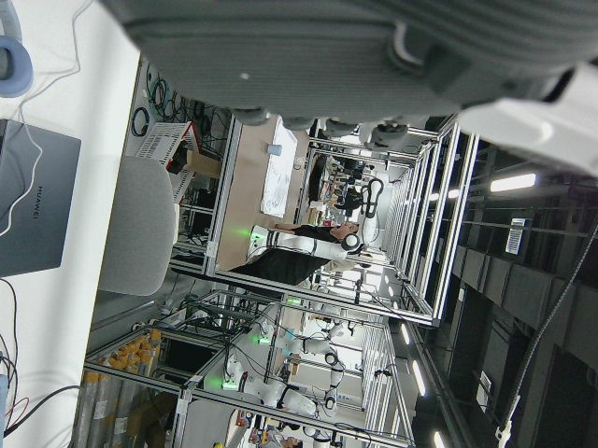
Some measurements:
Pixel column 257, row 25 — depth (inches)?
roughly 3.5 inches

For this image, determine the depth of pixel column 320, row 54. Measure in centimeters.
roughly 9.4 centimeters

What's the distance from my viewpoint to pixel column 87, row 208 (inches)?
roughly 39.7 inches

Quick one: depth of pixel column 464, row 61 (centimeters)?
roughly 8.4 centimeters

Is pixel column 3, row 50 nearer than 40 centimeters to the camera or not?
nope

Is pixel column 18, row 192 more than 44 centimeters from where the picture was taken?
yep

